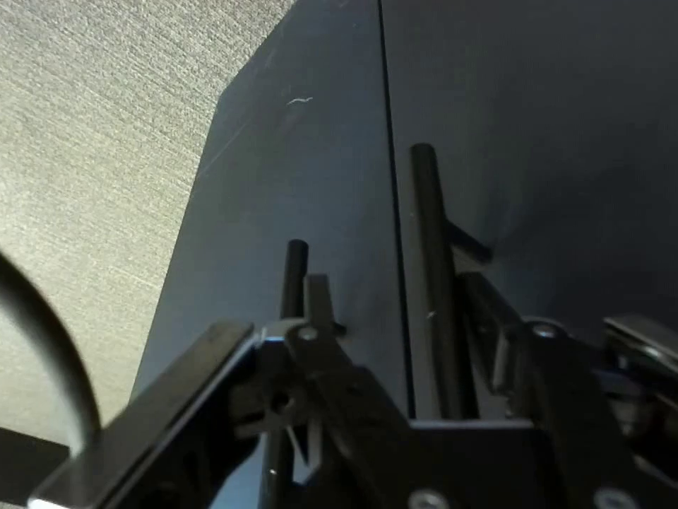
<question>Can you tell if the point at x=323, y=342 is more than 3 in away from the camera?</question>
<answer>Yes.</answer>
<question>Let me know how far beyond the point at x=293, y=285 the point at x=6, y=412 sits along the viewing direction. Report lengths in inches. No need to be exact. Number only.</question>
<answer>67</answer>
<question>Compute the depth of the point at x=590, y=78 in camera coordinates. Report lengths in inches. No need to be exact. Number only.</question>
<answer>8</answer>
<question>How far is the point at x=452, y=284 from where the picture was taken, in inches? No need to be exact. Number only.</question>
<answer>7</answer>
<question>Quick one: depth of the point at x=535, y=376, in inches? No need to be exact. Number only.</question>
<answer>4</answer>
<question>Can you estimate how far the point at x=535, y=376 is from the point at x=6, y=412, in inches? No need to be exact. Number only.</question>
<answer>92</answer>
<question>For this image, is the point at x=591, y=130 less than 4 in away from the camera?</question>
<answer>No.</answer>
